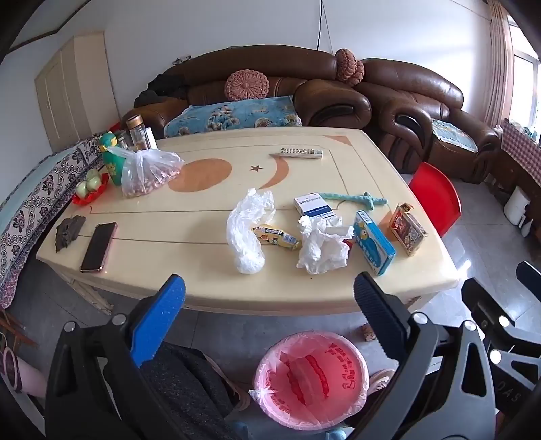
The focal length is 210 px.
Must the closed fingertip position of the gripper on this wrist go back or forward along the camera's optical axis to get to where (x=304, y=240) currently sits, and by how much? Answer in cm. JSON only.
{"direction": "forward", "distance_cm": 22.7}

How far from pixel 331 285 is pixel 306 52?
189.5 centimetres

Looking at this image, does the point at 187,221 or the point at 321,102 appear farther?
the point at 321,102

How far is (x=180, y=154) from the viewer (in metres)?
0.746

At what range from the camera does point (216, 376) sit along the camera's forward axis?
300 millimetres

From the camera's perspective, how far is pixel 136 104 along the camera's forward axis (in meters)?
1.227

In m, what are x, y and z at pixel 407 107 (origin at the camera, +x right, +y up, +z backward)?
(0.927, 0.748, -1.035)

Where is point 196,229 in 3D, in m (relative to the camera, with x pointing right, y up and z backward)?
(-0.164, -0.026, -0.439)

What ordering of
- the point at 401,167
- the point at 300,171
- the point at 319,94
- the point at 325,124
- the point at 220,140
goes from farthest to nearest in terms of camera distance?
1. the point at 401,167
2. the point at 325,124
3. the point at 319,94
4. the point at 220,140
5. the point at 300,171

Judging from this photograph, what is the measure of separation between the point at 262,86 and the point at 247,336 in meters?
1.682

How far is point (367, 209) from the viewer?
0.459 meters

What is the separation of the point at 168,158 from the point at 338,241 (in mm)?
521

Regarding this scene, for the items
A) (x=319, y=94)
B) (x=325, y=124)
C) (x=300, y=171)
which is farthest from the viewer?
(x=325, y=124)

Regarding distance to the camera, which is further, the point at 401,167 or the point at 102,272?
the point at 401,167

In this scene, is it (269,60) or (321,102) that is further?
(269,60)

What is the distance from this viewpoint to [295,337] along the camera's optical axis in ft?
1.424

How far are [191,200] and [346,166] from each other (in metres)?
0.466

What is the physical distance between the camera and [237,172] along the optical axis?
607 millimetres

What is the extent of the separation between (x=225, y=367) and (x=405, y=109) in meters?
1.719

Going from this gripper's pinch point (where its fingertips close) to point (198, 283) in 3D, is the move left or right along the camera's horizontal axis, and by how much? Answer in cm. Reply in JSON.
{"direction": "left", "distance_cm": 12.8}

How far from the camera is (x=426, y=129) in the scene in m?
1.098

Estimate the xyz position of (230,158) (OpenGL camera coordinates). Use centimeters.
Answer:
(-13.6, 20.3, -67.8)

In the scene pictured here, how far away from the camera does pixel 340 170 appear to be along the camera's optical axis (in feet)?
1.927

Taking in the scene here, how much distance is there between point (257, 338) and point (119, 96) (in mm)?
2971

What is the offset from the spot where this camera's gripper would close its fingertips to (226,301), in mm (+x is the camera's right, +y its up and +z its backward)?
(-73, -104, -194)

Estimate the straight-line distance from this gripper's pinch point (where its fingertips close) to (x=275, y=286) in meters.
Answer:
0.219

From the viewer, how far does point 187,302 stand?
33.2 cm
